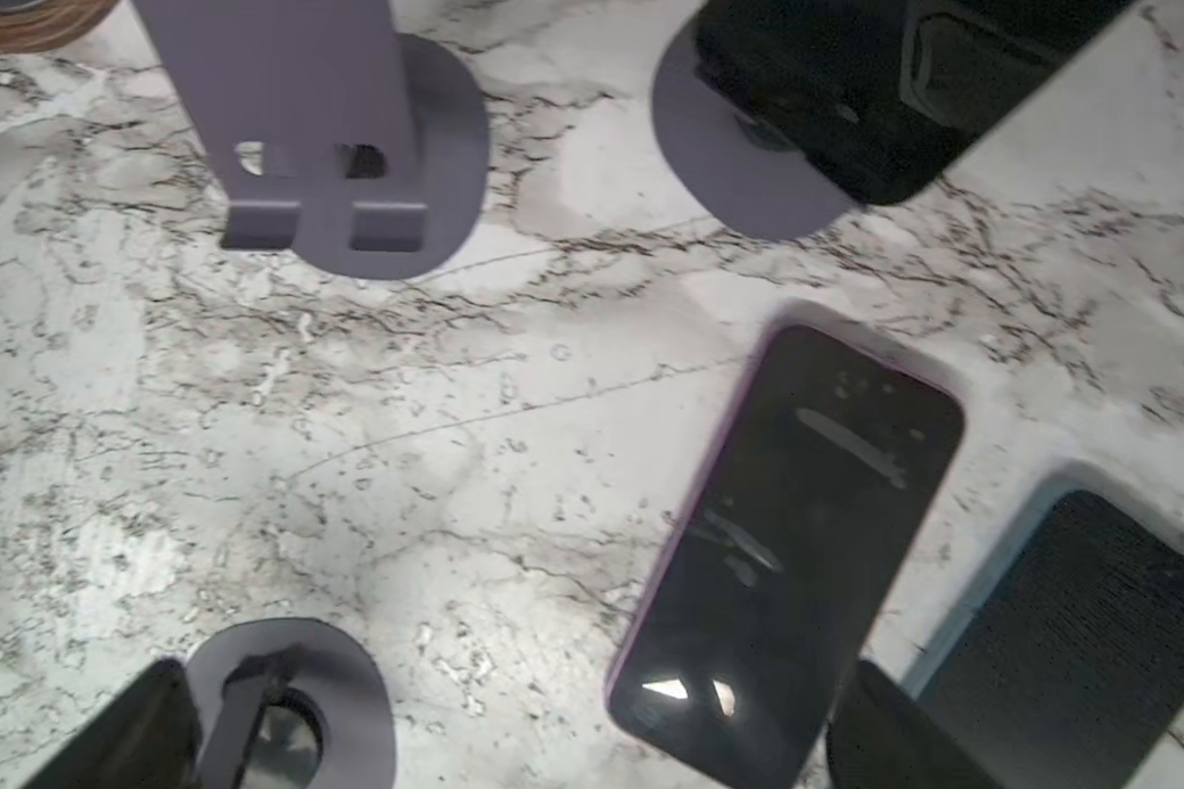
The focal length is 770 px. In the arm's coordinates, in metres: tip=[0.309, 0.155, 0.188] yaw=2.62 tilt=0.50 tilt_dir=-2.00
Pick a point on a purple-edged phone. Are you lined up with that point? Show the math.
Purple-edged phone: at (782, 557)
Going straight down, the gripper lands at: (552, 451)
Error right in the image ≈ 0.079 m
Error up in the image ≈ -0.031 m
Image right, in the arm's axes = (cos(yaw), sin(yaw)) = (cos(2.62), sin(2.62)) = (-0.867, 0.498)
Image up, in the arm's axes = (-sin(yaw), cos(yaw)) = (-0.498, -0.867)
Move = error right × image right + error up × image up = 0.079 × (-0.867, 0.498) + (-0.031) × (-0.498, -0.867) = (-0.053, 0.066) m
Target = tip + move = (0.309, 0.155) + (-0.053, 0.066) = (0.256, 0.221) m
Length of the move = √((-0.053)² + 0.066²) = 0.085 m
Lined up (within 0.02 m)? 0.085 ≥ 0.02, so no
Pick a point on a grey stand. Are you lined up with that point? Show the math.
Grey stand: at (342, 120)
Going straight down, the gripper lands at: (552, 451)
Error right in the image ≈ -0.053 m
Error up in the image ≈ 0.092 m
Image right, in the arm's axes = (cos(yaw), sin(yaw)) = (cos(2.62), sin(2.62)) = (-0.867, 0.498)
Image up, in the arm's axes = (-sin(yaw), cos(yaw)) = (-0.498, -0.867)
Move = error right × image right + error up × image up = -0.053 × (-0.867, 0.498) + 0.092 × (-0.498, -0.867) = (0.000, -0.106) m
Target = tip + move = (0.309, 0.155) + (0.000, -0.106) = (0.309, 0.049) m
Length of the move = √(0.000² + (-0.106)²) = 0.106 m
Lined up (within 0.02 m)? 0.106 ≥ 0.02, so no
